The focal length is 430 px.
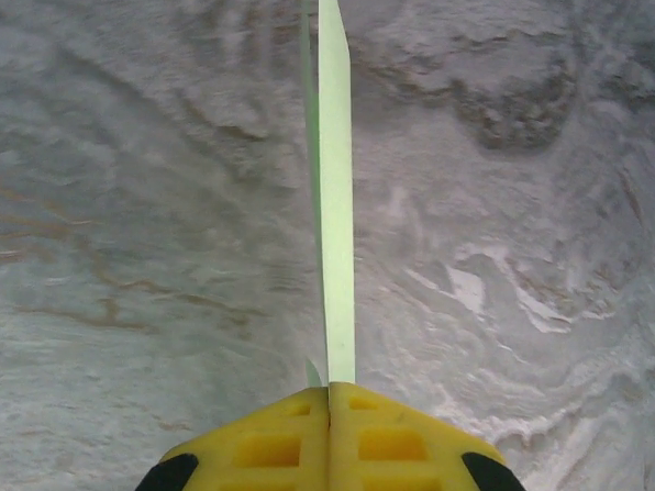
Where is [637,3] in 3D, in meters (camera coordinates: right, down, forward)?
(0.243, -0.189, 0.334)

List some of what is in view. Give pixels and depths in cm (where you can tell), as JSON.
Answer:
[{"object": "grey marbled table", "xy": [104, 201], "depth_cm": 15.9}, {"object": "paper plane", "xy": [333, 179]}]

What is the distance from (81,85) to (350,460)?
16.0 centimetres

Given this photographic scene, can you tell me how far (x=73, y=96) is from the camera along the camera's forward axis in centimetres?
15.4

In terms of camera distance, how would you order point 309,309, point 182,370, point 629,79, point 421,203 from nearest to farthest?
point 182,370
point 309,309
point 421,203
point 629,79

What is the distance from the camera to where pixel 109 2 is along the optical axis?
0.524 ft

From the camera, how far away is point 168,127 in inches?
6.70

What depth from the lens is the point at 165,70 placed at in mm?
169

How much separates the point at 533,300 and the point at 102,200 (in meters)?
0.25

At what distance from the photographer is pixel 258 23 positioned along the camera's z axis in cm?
18.8

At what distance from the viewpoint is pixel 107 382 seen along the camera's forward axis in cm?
16.0

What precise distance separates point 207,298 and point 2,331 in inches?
2.76

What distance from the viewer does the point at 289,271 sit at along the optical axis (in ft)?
0.64

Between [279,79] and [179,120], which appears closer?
[179,120]

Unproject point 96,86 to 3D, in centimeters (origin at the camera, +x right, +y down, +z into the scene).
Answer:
(-8.6, -5.9, 15.8)

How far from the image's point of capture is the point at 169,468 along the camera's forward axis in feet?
0.20

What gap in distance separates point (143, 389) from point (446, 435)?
0.14 metres

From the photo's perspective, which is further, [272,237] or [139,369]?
[272,237]
